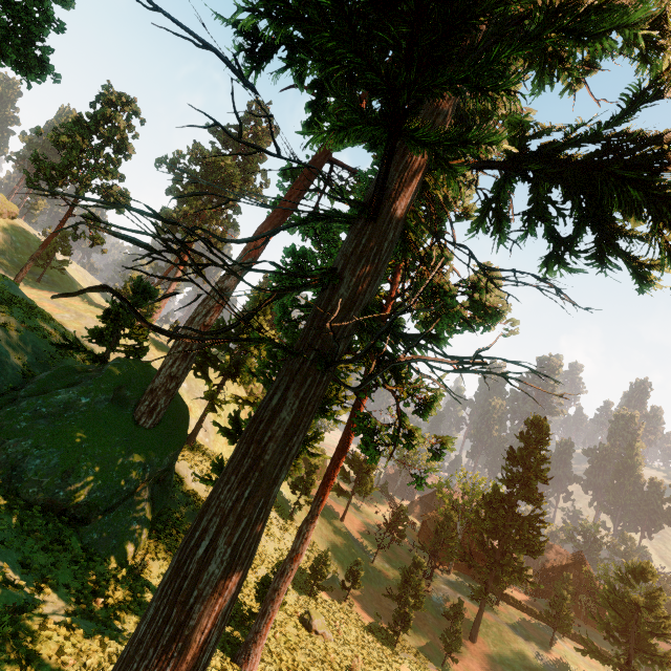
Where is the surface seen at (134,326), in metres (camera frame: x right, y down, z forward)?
(-13.87, -0.62, 23.17)

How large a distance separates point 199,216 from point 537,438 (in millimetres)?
54287

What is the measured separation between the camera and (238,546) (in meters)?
7.18

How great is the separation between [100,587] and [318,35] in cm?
1924

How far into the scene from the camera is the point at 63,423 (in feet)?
52.5

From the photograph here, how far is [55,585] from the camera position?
1179cm

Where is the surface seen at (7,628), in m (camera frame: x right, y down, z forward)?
(-8.64, 7.72, 8.84)

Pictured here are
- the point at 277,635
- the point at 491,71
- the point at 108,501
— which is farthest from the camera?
the point at 277,635

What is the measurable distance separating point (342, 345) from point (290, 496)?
36.2 meters

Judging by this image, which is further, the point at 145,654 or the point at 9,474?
the point at 9,474

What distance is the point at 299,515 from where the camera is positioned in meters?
36.9

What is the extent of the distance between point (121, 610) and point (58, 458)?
6728 millimetres

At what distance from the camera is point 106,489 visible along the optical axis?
1540 cm

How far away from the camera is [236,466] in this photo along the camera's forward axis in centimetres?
764

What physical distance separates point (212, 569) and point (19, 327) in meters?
23.2

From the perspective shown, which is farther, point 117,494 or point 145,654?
point 117,494

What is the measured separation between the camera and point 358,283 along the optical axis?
8.59m

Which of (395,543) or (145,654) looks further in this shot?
(395,543)

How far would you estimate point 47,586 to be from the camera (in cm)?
1149

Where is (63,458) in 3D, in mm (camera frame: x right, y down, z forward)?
(-12006, 5436, 14805)

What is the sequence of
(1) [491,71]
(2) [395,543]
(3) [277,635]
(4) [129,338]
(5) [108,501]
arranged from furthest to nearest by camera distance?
(2) [395,543]
(4) [129,338]
(3) [277,635]
(5) [108,501]
(1) [491,71]

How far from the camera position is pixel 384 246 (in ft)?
29.5

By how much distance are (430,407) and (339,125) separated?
34.1 feet
